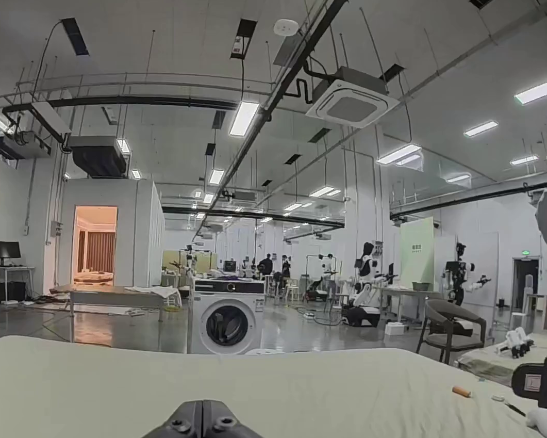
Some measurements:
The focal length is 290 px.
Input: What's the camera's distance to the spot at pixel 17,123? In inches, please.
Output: about 164.1 in
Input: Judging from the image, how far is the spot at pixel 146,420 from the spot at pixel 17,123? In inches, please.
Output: about 255.2 in
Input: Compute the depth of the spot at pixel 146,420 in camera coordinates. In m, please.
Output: about 0.511 m
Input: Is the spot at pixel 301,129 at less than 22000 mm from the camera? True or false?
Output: true
